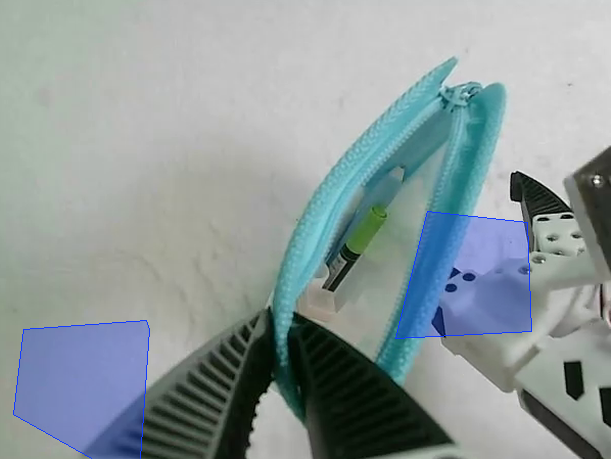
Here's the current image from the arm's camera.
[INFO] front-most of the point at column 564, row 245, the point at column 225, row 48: point at column 564, row 245
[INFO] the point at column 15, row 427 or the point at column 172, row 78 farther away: point at column 172, row 78
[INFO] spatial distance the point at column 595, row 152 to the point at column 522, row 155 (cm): 5.2
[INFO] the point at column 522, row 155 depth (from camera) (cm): 34.7
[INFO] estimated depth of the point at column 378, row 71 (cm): 37.9
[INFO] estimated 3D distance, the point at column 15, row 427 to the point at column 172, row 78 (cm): 28.6
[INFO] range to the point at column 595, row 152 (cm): 34.4
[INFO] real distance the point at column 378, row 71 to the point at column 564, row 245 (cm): 23.5
